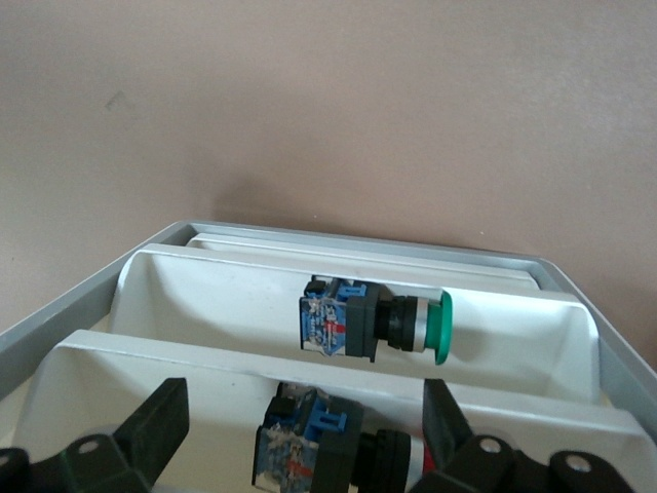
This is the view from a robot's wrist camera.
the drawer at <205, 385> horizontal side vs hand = Left
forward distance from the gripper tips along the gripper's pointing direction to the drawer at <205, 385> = 0.01 meters
